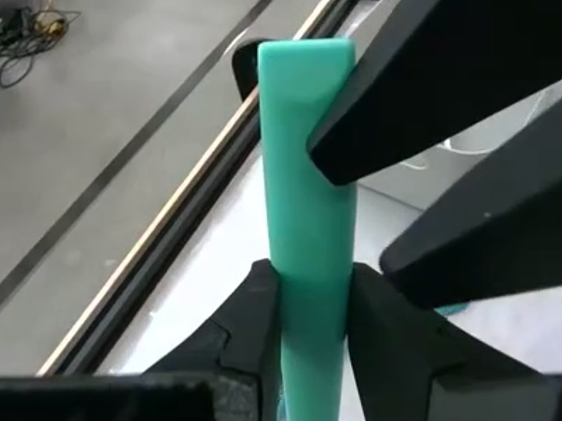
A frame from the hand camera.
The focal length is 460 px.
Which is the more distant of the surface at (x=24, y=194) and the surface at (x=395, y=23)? the surface at (x=24, y=194)
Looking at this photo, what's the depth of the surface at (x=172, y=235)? about 0.355 metres
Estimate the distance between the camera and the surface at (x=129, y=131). about 1.798 metres
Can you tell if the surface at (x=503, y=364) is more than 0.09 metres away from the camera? no
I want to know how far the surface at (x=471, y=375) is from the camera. about 0.058 metres
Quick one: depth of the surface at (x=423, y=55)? about 0.079 metres
